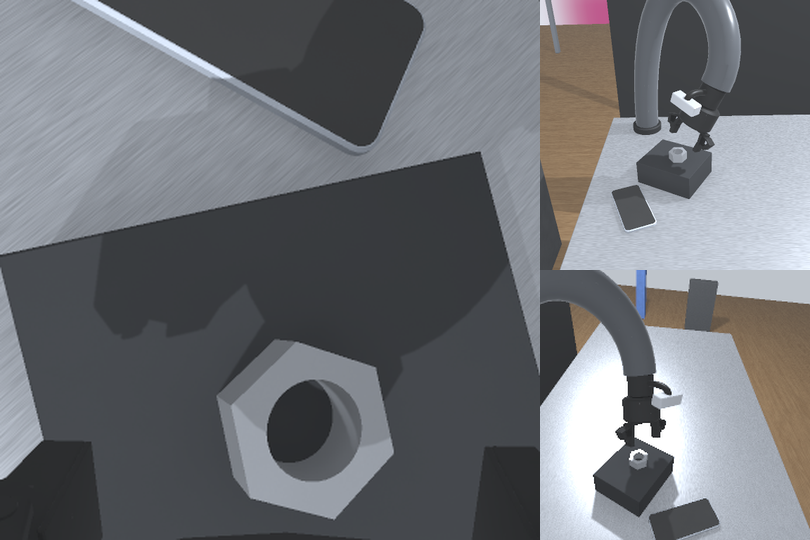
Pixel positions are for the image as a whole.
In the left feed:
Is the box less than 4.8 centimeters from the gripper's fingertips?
no
